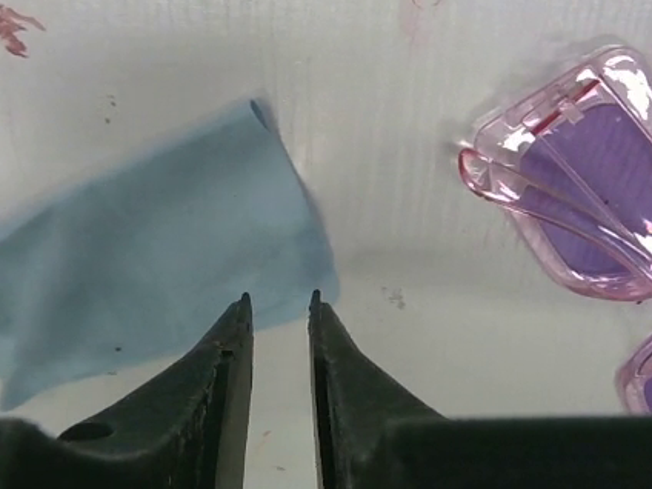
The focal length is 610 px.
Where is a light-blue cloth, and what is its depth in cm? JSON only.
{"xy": [108, 279], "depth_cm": 20.1}
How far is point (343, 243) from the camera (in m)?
0.180
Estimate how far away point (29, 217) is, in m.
0.197
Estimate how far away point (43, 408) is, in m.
0.230
